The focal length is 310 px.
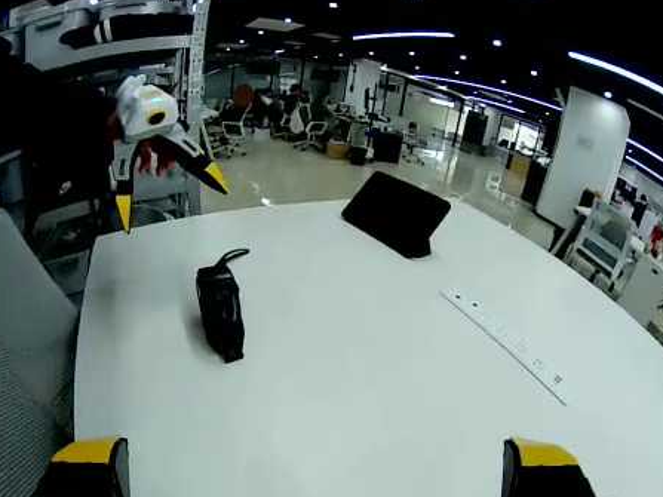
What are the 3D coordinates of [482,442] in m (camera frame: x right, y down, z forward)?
(0.176, 0.207, 0.273)

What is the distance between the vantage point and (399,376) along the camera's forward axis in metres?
0.354

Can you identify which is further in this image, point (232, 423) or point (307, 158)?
point (307, 158)

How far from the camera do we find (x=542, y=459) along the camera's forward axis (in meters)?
0.070

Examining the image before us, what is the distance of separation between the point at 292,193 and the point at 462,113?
464.7 cm

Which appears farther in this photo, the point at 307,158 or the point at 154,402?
the point at 307,158

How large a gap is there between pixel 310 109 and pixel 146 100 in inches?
211.19

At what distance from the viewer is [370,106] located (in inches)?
222.96

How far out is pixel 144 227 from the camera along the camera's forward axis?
0.618 metres

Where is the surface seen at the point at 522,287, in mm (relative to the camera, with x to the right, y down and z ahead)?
(431, 70, 611)

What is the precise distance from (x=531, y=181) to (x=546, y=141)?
35.82 inches

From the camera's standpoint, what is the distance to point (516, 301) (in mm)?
552

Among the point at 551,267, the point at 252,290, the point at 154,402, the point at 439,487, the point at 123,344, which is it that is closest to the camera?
the point at 439,487

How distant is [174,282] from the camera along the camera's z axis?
45.6 centimetres

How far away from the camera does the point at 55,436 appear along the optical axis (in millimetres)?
192

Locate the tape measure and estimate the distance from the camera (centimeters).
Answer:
(221, 310), 32.8 centimeters

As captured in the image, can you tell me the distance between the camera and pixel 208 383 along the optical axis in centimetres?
30.4

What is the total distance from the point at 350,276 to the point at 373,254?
0.109m
